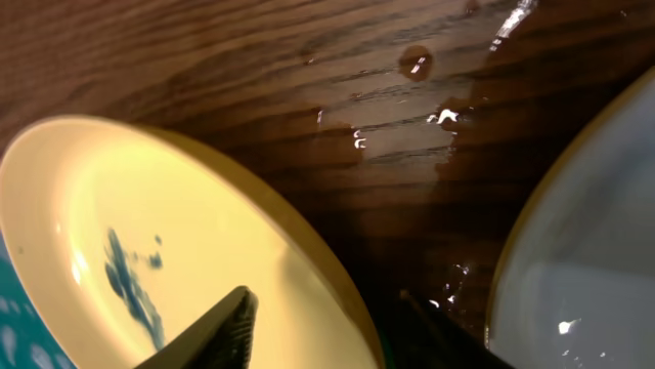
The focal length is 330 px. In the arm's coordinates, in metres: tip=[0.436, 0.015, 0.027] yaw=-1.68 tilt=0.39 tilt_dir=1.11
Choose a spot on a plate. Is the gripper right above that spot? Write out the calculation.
Plate: at (146, 227)
Going straight down, the gripper lands at: (357, 252)
Offset right in the picture ≈ -0.089 m
Offset up in the picture ≈ 0.002 m
Picture right, in the arm's axes = (cos(yaw), sin(yaw)) = (cos(-1.68), sin(-1.68)) = (-0.109, -0.994)
Picture up, in the arm's axes = (-sin(yaw), cos(yaw)) = (0.994, -0.109)
Move = offset right · picture right + offset up · picture up = -0.089 · (-0.109, -0.994) + 0.002 · (0.994, -0.109) = (0.012, 0.088) m
Goal = tip + move = (0.436, 0.015) + (0.012, 0.088) = (0.448, 0.103) m
Distance to move = √(0.012² + 0.088²) = 0.089 m
Lined up (within 0.02 m)? 0.089 ≥ 0.02, so no
